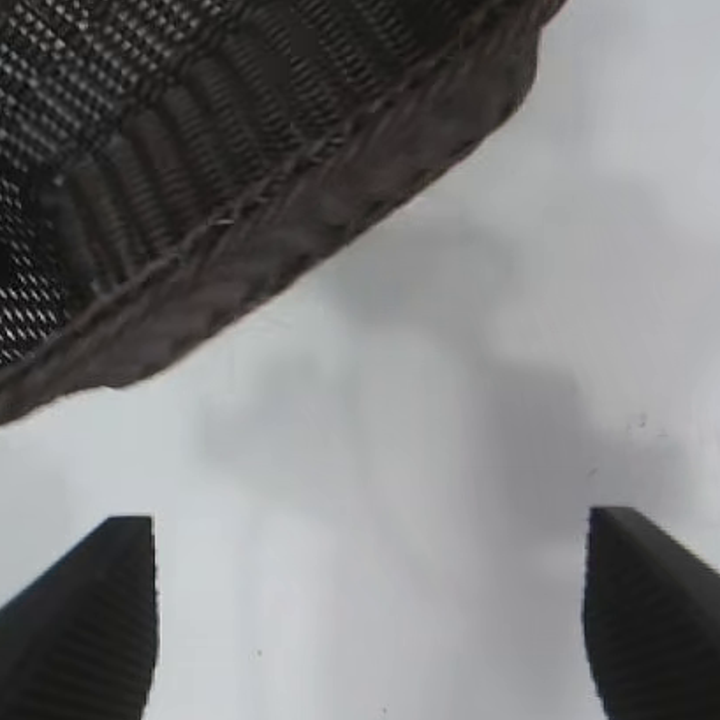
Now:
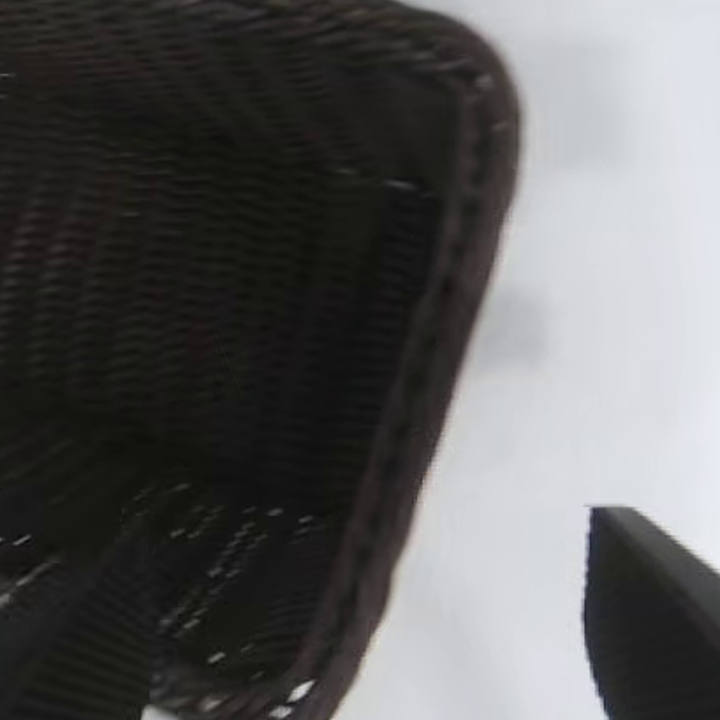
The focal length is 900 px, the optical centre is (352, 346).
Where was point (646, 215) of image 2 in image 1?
out of view
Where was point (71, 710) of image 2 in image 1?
on the gripper
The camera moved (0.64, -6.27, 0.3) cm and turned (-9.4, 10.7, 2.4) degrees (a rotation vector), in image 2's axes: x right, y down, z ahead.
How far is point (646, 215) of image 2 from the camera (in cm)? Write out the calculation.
Same point in image 1: out of view, so can't triangulate
Depth by eye ≈ 32.5 cm
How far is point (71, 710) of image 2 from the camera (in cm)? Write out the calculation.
Same point in image 1: it moves with the camera, so can't triangulate
Depth by eye ≈ 9.1 cm
